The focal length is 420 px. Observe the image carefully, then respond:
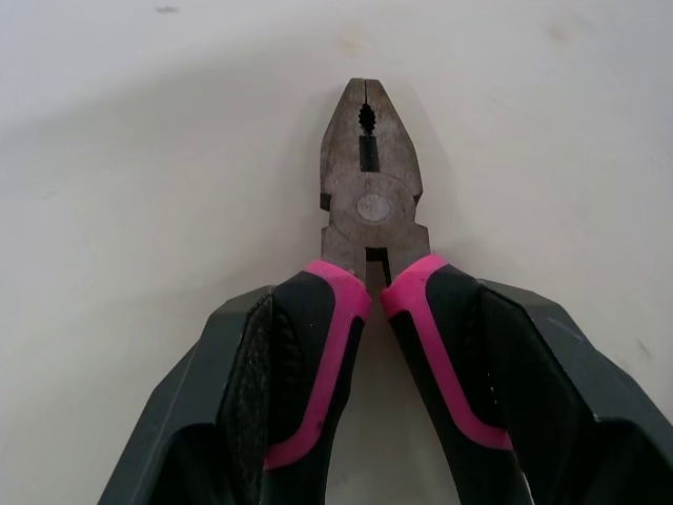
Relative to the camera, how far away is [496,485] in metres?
0.07

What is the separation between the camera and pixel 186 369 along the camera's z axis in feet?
0.21

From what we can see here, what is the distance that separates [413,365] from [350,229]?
32 mm

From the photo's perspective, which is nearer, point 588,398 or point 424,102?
point 588,398

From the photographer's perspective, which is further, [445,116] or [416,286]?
[445,116]

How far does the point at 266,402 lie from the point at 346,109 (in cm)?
7.7

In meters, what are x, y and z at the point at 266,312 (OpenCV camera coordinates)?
(-0.013, 0.011, 0.077)

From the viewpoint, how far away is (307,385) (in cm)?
7.7

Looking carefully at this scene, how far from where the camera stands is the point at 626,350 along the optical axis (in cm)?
10.8

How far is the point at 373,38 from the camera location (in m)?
0.15

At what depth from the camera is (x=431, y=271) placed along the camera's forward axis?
0.09 m

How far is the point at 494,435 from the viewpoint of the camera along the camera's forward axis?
7.4 cm

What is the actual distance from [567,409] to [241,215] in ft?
0.30

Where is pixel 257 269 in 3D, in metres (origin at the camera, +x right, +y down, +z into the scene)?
(-0.022, 0.004, 0.115)

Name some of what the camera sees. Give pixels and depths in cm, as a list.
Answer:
- pliers [368, 200]: 9.9 cm

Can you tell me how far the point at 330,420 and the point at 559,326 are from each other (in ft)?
0.14

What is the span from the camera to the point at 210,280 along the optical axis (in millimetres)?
113

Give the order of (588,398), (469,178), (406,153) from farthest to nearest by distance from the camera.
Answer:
(469,178), (406,153), (588,398)
